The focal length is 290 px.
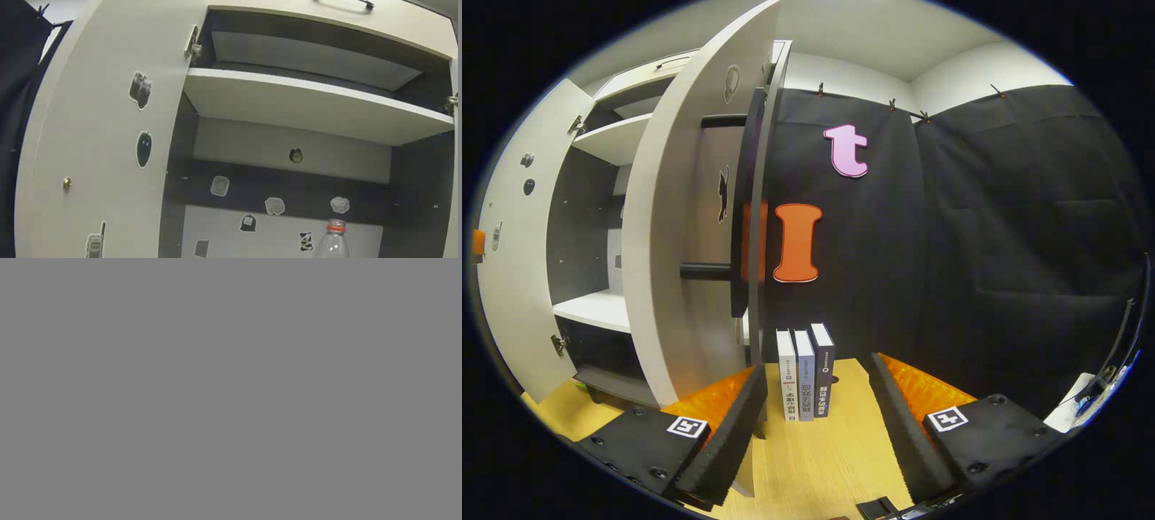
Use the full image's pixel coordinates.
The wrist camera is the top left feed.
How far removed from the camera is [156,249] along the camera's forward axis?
344mm

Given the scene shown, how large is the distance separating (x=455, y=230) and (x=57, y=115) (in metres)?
0.522

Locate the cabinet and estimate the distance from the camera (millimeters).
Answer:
(321, 108), 513 millimeters

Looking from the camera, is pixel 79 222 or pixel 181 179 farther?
pixel 181 179

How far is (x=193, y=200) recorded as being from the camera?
632mm

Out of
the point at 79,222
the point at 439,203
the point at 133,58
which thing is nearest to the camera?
the point at 79,222

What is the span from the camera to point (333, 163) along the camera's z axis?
2.145 ft

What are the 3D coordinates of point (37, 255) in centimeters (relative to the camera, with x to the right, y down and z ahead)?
(-11.8, 7.1, 12.4)

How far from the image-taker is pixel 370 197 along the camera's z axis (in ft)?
2.023

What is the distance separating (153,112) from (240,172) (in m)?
0.372

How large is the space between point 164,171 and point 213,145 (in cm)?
29.8

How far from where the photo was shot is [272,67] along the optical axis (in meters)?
0.721

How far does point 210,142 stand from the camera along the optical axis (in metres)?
0.676

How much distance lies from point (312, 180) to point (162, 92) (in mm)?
445

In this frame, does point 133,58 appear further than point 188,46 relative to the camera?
No

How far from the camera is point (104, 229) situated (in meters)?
0.214

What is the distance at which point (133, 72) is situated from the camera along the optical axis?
0.839ft

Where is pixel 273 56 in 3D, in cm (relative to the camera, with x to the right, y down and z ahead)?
(9.8, -20.2, 66.3)
